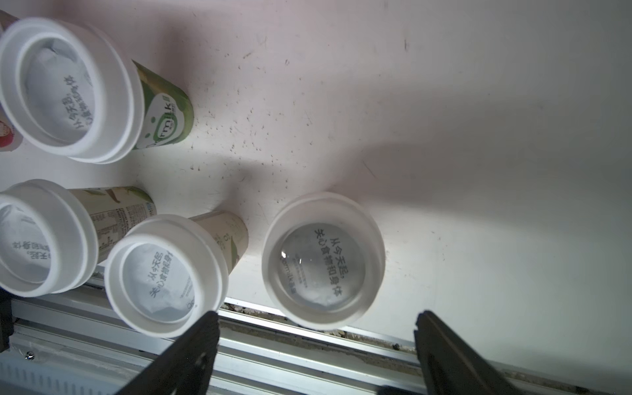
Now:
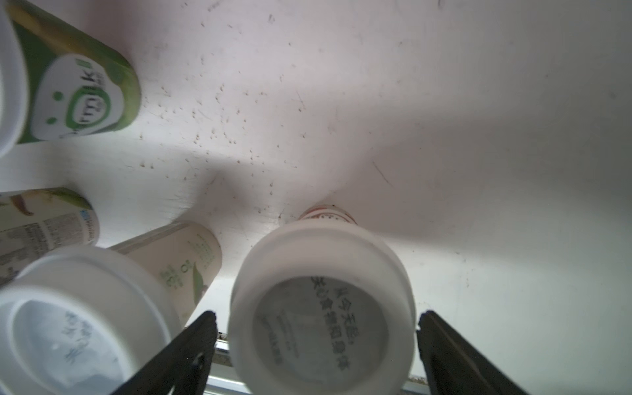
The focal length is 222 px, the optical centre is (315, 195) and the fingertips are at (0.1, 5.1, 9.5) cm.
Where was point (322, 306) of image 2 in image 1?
[322, 252]
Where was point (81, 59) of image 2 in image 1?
[164, 95]
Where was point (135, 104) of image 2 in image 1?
[190, 124]
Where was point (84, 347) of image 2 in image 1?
[161, 287]
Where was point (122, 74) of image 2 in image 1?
[184, 103]
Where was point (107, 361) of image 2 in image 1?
[176, 297]
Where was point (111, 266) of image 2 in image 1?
[187, 226]
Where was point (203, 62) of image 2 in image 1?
[239, 93]
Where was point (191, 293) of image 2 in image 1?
[230, 257]
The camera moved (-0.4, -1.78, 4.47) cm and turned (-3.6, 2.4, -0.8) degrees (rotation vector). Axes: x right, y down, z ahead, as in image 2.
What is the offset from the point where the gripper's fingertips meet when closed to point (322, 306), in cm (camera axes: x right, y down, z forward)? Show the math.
Same point in image 1: (322, 252)
Lens distortion: small
Without the rotation = (322, 252) rotated by (3.6, -2.4, 0.8) degrees = (312, 237)
Shift in y = 237 - 306 = -69 px
Pixels from centre = 237 - 195 = 42 px
Depth = (focal length * move down - pixels from centre * move ahead) / shift = (222 * (-1.78) - 42 * 4.47) / (-69) = (-395.16 - 187.74) / (-69) = -582.9 / (-69) = 8.4 cm
Right of the camera: about 0.3 cm
Down from the camera: about 3.9 cm
From the fingertips = (right, down, depth) - fingertips = (0.3, 3.9, 8.4) - (0.1, 5.1, 9.5) = (0.2, -1.2, -1.1) cm
Between the fingers? maybe
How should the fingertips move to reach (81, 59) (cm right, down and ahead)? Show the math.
Same point in image 1: (164, 95)
Lens distortion: small
Without the rotation = (164, 95) rotated by (3.6, -2.4, 0.8) degrees = (146, 72)
Shift in x = 146 - 81 = 65 px
Pixels from centre = 146 - 315 = -169 px
Depth = (focal length * move right - pixels from centre * move ahead) / shift = (222 * (-0.4) - (-169) * 4.47) / 65 = (-88.8 - (-755.43)) / 65 = 666.63 / 65 = 10.3 cm
Right of the camera: about -10.9 cm
Down from the camera: about -6.0 cm
From the fingertips = (right, down, depth) - fingertips = (-10.9, -6.0, 10.3) - (0.1, 5.1, 9.5) = (-11.0, -11.1, 0.8) cm
Between the fingers? no
